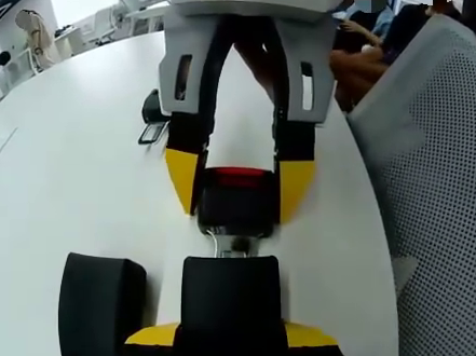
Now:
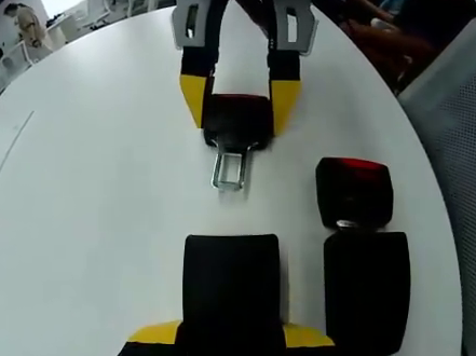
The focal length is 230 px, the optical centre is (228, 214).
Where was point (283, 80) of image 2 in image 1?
moved
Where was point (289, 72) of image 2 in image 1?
moved
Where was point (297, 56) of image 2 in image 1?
moved
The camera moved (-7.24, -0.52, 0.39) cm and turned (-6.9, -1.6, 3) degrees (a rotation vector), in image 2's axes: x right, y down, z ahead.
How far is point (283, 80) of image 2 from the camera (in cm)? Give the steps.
Match in image 1: it moved, so can't triangulate
Depth by eye ≈ 14.4 cm
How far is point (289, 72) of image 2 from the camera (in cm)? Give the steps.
Match in image 1: it moved, so can't triangulate
Depth by eye ≈ 13.9 cm
